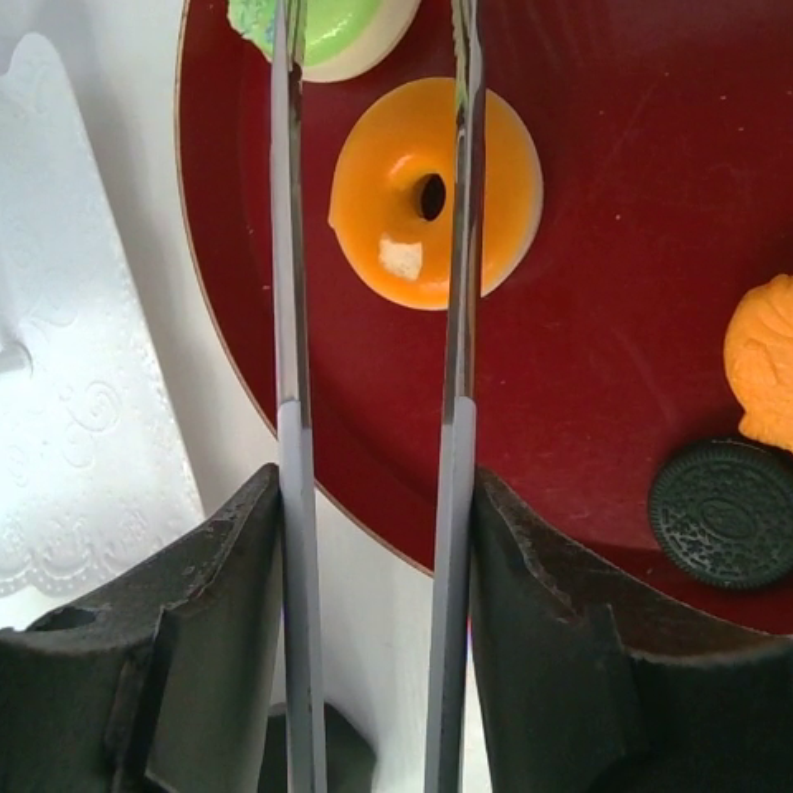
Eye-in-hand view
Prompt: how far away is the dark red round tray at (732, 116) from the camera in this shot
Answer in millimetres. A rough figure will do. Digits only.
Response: 197

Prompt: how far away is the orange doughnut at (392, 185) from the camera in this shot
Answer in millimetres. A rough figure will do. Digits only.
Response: 216

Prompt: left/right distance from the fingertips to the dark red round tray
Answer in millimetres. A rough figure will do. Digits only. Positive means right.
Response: 99

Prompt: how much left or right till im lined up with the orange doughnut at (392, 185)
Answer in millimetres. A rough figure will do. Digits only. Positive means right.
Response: 4

